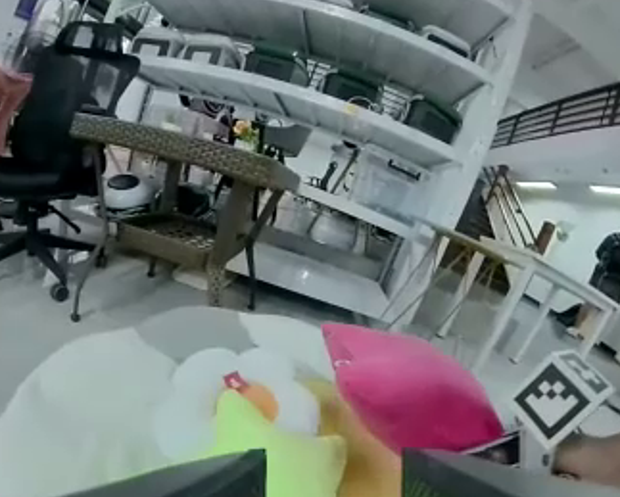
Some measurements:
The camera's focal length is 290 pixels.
Input: Which has more distance from the camera: the surface at (231, 79) or the surface at (452, 215)? Reply in plain English.
Output: The surface at (452, 215) is the farther one.
Input: Is the surface at (555, 114) more distant from the camera than 10 m? (Y/N)
Output: N
Input: How far back from the lens is the surface at (588, 173)? In m, please. Reply in plain English.
Output: 3.98 m, roughly.
